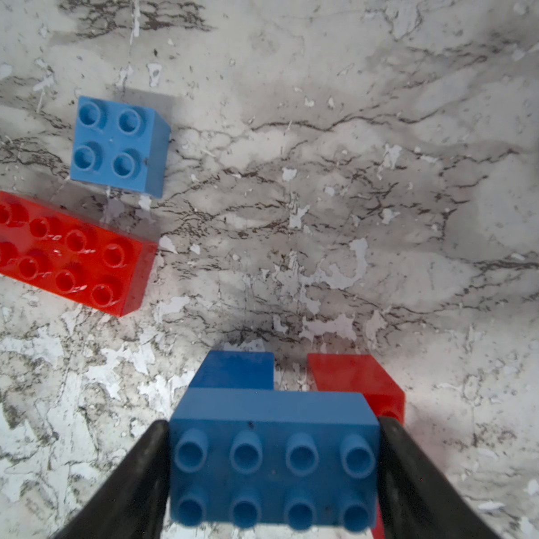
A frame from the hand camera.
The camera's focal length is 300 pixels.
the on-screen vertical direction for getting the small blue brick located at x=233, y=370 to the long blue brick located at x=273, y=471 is down
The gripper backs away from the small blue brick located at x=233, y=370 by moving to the right.
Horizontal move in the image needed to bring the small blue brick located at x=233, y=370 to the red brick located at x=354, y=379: right.
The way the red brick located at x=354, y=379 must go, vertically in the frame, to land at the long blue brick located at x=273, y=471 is down.
